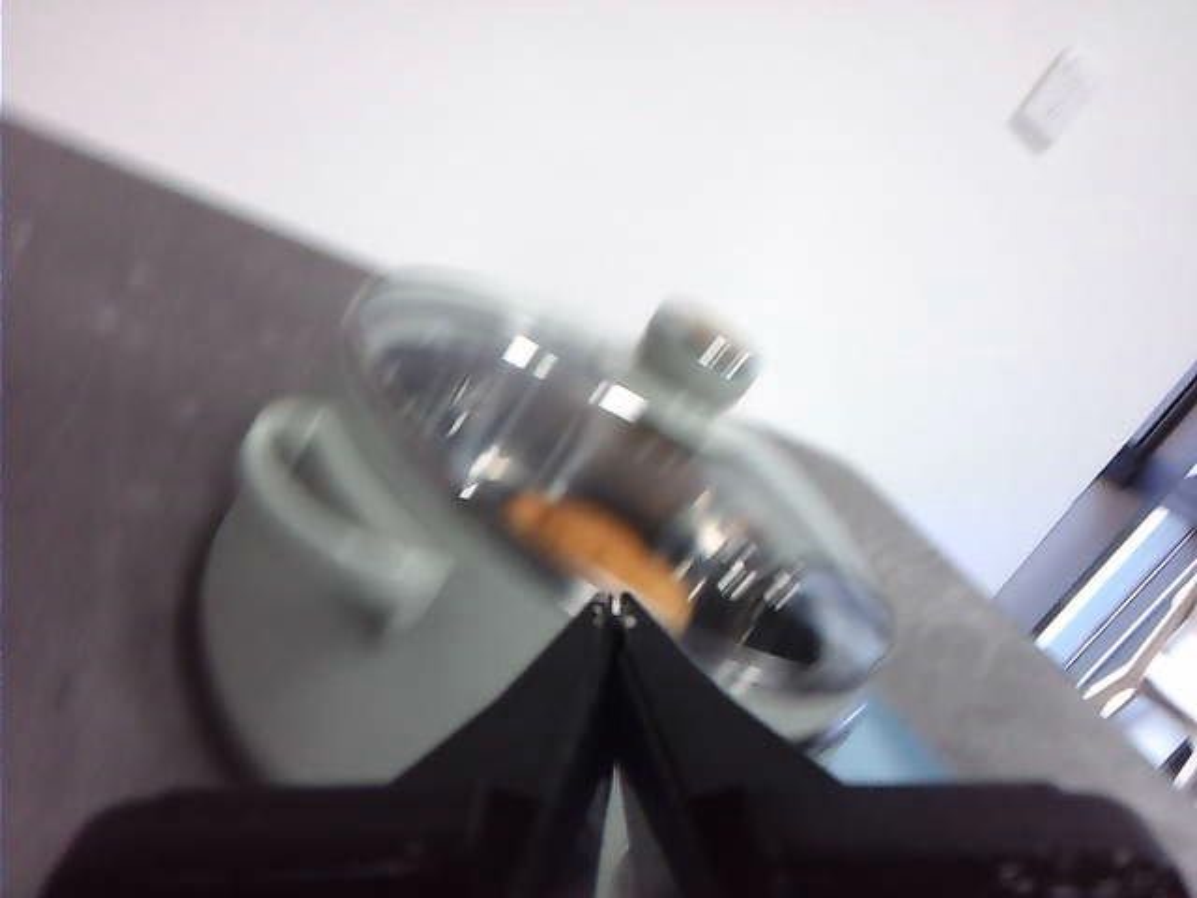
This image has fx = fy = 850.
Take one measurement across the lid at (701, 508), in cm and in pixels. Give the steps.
Real span ≈ 24.2 cm
Edge pixels: (418, 272), (880, 658)
Apparent span = √((880 - 418)² + (658 - 272)²) = 602 px
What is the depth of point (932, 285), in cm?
111.3
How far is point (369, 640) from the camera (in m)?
0.25
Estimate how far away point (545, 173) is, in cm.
81.5
